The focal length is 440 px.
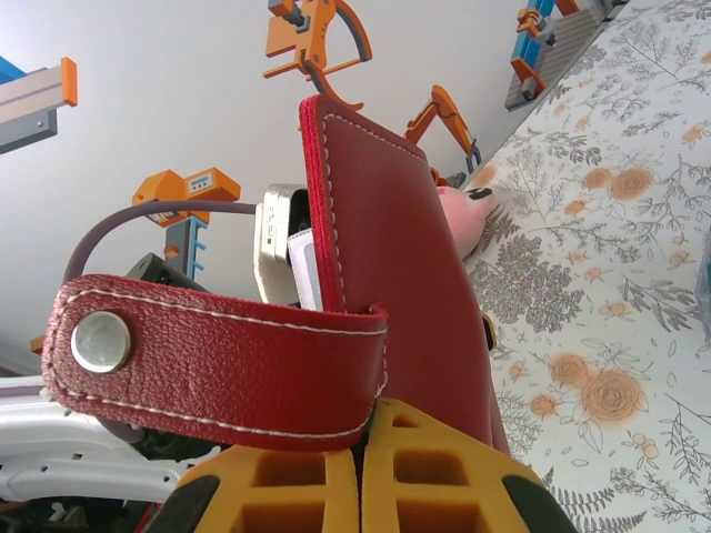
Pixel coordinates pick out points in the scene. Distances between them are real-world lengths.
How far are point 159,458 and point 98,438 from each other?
48mm

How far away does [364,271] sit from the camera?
0.098 m

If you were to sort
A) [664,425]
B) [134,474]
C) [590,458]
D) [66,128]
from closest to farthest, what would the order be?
[664,425] < [590,458] < [134,474] < [66,128]

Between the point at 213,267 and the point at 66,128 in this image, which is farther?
the point at 213,267

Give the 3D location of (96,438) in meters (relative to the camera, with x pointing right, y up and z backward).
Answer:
(-0.196, -0.130, -0.325)

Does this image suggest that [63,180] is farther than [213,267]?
No

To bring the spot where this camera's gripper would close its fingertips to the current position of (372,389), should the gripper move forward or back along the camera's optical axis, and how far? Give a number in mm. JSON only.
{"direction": "back", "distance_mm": 20}

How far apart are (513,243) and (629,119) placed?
0.185m

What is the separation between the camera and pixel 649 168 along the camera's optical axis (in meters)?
0.432

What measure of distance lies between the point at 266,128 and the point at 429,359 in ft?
1.856

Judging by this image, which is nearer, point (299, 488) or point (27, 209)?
point (299, 488)

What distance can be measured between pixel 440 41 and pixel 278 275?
0.549 m

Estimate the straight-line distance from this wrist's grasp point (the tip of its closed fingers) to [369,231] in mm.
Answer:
43

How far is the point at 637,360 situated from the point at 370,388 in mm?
354

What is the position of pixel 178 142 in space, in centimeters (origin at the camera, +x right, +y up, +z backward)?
(-24.2, 16.7, -59.0)

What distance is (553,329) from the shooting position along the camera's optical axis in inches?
16.31

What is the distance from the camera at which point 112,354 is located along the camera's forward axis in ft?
0.206

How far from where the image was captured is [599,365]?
364 mm

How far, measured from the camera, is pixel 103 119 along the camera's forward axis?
555 mm

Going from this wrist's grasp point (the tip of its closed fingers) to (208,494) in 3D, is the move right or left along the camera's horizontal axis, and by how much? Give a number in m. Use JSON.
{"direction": "left", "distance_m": 0.021}

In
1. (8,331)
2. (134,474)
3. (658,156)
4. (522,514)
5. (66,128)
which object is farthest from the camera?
(8,331)

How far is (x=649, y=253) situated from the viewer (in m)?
0.385

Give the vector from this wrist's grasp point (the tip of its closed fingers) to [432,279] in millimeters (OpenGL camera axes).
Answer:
(21, 30, -30)

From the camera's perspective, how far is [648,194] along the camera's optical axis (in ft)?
1.368

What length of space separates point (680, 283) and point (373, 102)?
1.496ft

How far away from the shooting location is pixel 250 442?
6.4cm

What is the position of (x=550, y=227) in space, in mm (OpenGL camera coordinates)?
(216, 43, -487)
